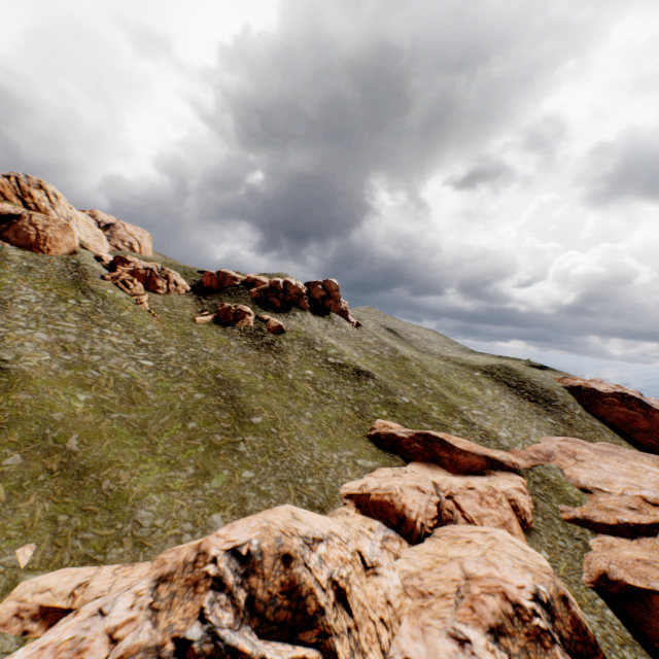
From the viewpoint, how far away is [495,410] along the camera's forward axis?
53.7 meters

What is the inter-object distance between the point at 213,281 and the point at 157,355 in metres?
28.7

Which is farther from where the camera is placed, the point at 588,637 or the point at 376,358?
the point at 376,358

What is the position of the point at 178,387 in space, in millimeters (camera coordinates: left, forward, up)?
(16496, 36031, -6362)

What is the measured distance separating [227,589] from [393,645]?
10.2m

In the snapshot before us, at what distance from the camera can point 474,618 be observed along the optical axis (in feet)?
59.1

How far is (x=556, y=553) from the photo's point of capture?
29.3m

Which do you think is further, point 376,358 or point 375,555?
point 376,358

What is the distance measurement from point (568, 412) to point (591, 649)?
157ft

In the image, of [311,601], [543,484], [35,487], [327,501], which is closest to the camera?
[311,601]

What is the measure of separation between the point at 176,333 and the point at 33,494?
28.4m

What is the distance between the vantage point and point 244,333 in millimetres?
52719

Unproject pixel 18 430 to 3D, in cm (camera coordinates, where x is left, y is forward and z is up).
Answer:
(2242, 2372, -730)

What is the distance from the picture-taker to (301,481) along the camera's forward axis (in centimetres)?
2844

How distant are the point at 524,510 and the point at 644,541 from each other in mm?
10619

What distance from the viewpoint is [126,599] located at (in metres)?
14.5

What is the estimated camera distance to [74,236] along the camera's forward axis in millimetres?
53062

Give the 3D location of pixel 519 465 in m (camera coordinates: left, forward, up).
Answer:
(-22.50, 39.03, -16.16)

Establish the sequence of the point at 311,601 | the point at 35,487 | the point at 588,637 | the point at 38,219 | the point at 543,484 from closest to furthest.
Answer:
the point at 311,601, the point at 588,637, the point at 35,487, the point at 543,484, the point at 38,219

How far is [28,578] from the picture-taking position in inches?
679

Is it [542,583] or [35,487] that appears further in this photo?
[35,487]

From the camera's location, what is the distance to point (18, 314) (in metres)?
34.8

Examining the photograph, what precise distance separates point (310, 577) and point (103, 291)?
46206 millimetres
